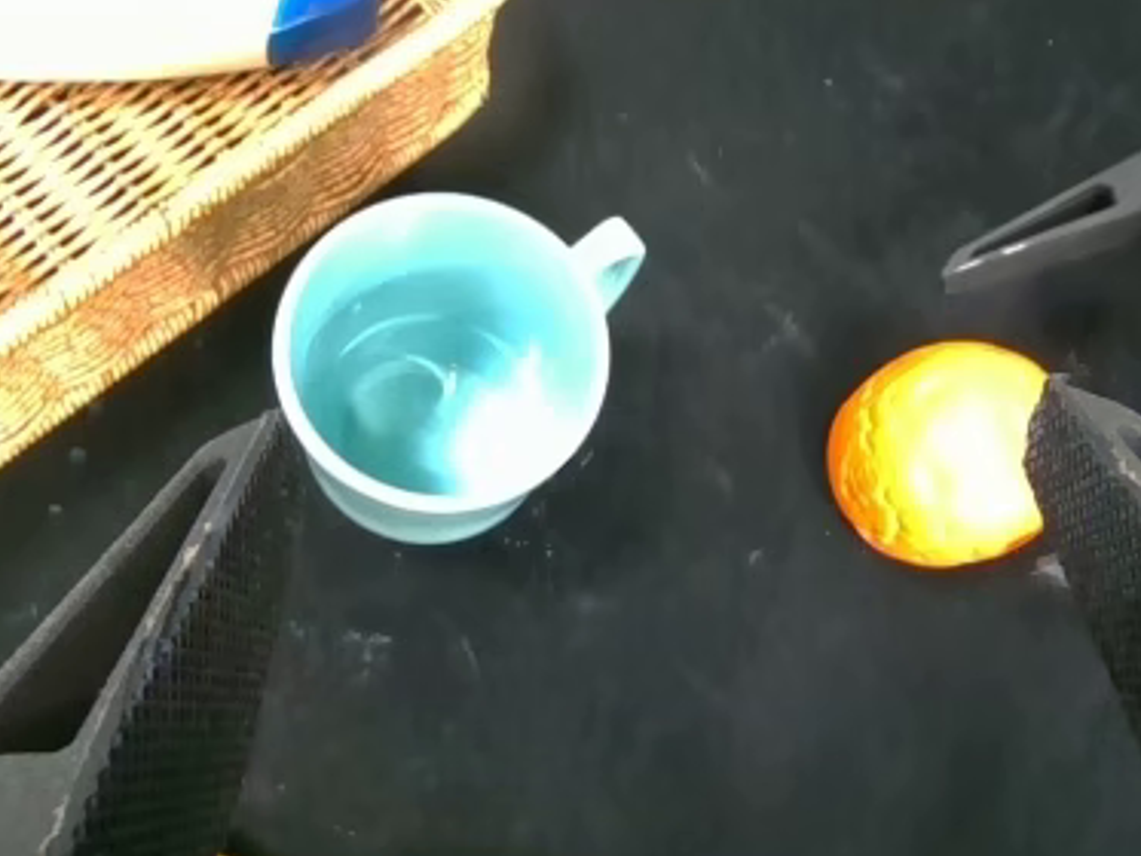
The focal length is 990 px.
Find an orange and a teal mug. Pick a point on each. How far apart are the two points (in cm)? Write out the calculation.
Orange: pixel (925, 441), depth: about 29.3 cm
Teal mug: pixel (442, 313), depth: about 29.8 cm
Difference across the image: about 14.9 cm
Depth difference = 29.8 - 29.3 = 0.5 cm
Straight-line distance = sqrt(difference across the image^2 + depth difference^2) = sqrt(14.9^2 + 0.5^2) = 14.9 cm
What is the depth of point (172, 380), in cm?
31.1
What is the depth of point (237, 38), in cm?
30.8
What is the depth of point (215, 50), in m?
0.309
